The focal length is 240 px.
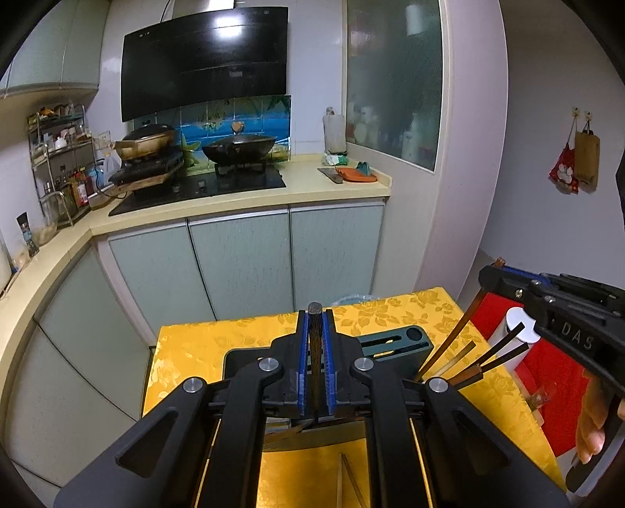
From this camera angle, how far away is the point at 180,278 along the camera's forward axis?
2.827ft

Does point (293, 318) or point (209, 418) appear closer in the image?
point (209, 418)

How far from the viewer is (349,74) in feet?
3.307

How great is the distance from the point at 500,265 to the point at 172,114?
141.0cm

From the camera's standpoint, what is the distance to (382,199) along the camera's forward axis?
90.8 cm

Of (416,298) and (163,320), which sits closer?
(416,298)

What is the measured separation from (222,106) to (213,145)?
42.3 cm

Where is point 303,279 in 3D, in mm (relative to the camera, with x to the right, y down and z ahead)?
(-35, 82, 1020)

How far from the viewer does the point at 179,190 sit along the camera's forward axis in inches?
32.93

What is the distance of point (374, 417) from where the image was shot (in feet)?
0.183

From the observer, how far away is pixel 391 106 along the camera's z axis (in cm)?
76.2

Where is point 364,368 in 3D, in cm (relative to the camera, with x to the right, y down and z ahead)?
(1.9, 3.8, 7.7)

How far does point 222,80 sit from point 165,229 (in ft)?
2.427

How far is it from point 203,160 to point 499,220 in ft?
7.589

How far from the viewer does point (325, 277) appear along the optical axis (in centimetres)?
104.9

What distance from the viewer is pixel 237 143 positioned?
0.774 metres

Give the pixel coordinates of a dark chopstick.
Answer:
(315,352)

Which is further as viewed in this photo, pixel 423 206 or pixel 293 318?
pixel 423 206

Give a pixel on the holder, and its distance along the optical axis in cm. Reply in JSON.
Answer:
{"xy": [390, 344], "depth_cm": 22.6}
